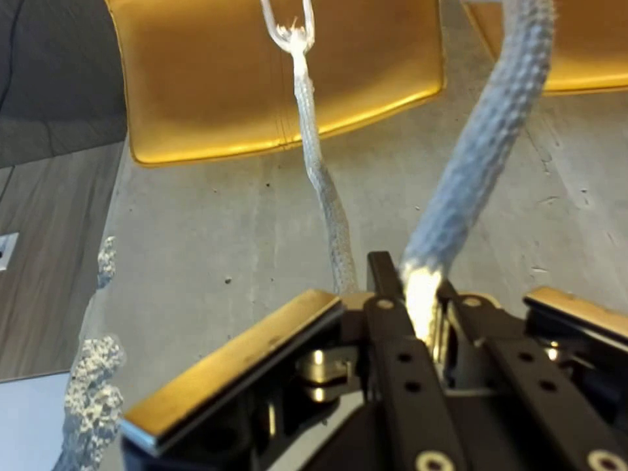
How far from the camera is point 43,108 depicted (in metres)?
1.63

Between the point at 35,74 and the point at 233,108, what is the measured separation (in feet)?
4.32

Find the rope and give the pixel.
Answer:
(479, 150)

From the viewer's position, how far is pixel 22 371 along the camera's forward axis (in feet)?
4.39

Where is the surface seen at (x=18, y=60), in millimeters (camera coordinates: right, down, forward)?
(-907, -538, 1490)

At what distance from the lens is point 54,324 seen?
1.40 m

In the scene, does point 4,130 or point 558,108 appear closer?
point 558,108

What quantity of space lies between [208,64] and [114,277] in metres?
0.29

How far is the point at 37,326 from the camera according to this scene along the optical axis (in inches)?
55.26

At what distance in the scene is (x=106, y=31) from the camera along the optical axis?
56.33 inches

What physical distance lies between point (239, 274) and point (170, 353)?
11.8cm

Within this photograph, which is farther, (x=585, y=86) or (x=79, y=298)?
(x=79, y=298)

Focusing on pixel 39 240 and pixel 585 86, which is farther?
pixel 39 240

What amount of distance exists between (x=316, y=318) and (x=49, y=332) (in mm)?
1495

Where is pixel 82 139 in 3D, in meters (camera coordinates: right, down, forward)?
(-0.836, -0.347, 1.750)

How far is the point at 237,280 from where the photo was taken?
0.57 m

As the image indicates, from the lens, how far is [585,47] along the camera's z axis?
0.49 meters

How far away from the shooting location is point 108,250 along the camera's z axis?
0.66 metres
